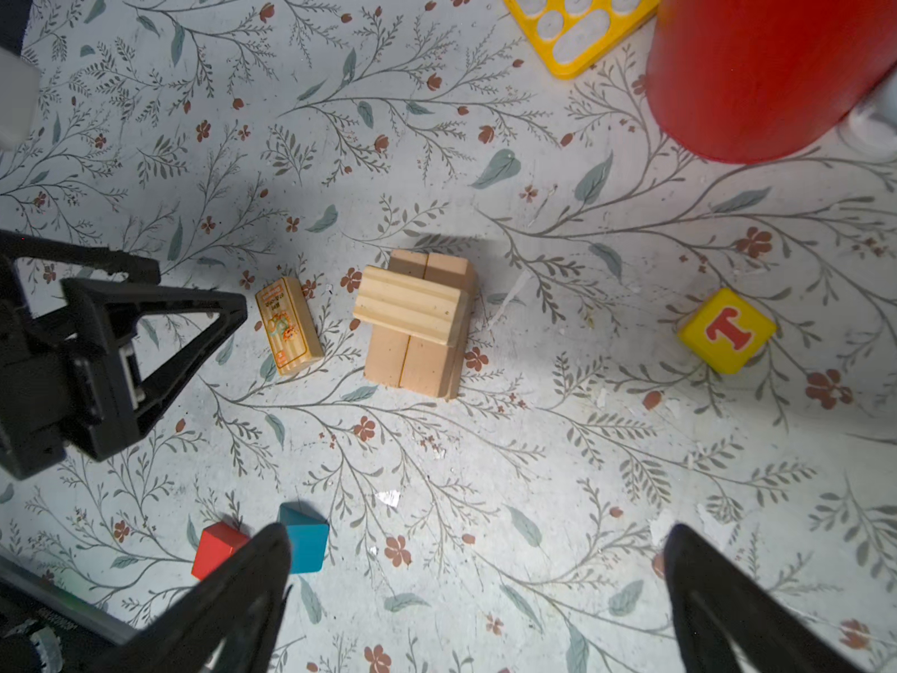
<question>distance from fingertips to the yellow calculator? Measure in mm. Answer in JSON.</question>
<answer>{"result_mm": 261}</answer>
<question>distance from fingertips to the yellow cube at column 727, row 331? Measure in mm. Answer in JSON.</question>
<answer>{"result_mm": 157}</answer>
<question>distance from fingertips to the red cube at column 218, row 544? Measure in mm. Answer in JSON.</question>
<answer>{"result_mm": 256}</answer>
